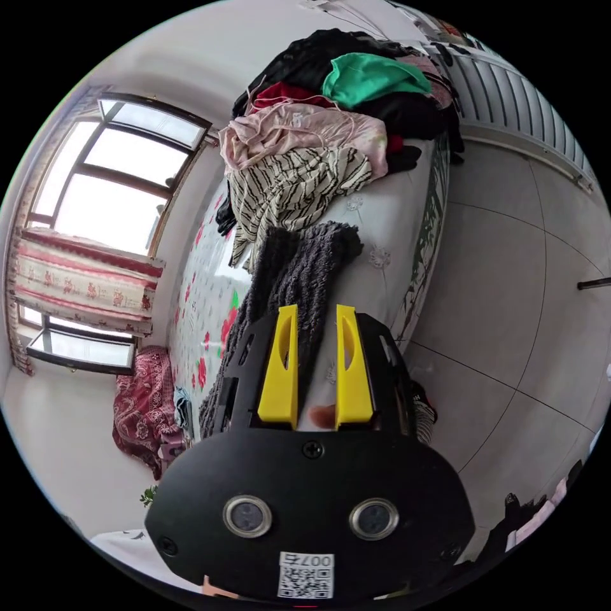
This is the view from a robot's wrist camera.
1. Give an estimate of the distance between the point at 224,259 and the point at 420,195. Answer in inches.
30.2 in
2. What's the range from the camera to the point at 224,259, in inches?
29.3 in
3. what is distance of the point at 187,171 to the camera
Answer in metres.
1.350 m
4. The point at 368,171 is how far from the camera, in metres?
0.244 m
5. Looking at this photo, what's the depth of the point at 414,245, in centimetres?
29.0 cm
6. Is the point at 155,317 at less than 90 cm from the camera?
no
